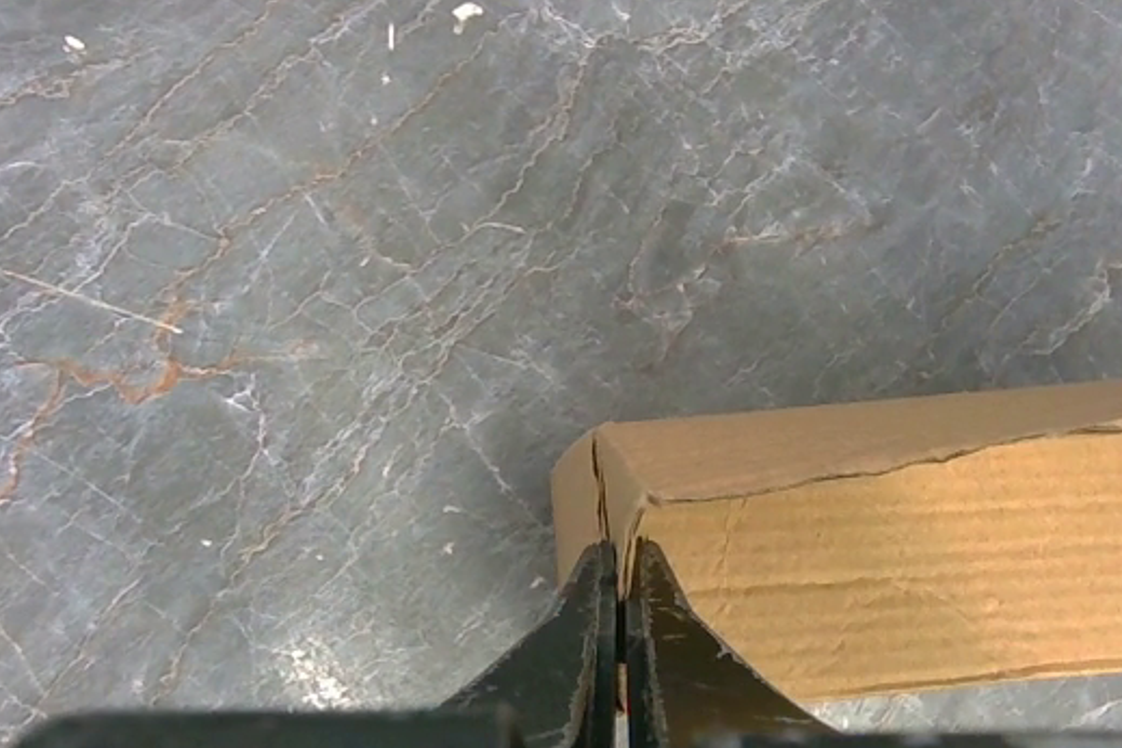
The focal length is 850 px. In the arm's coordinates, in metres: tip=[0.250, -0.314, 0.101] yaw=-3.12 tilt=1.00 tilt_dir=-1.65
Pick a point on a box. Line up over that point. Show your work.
Box: at (1114, 526)
Where the gripper would land: (575, 567)
Gap right in the picture: about 0.115 m
Gap up in the picture: about 0.009 m
Picture right, in the arm's axes = (cos(yaw), sin(yaw)) = (cos(-3.12), sin(-3.12)) = (-1.000, -0.022)
Picture up, in the arm's axes = (-sin(yaw), cos(yaw)) = (0.022, -1.000)
Move = gap right * picture right + gap up * picture up = 0.115 * (-1.000, -0.022) + 0.009 * (0.022, -1.000) = (-0.115, -0.012) m
Goal = tip + move = (0.250, -0.314) + (-0.115, -0.012) = (0.135, -0.326) m
Length of the move = sqrt((-0.115)^2 + (-0.012)^2) = 0.116 m
Already lined up (within 0.02 m)? 0.116 >= 0.02, so no
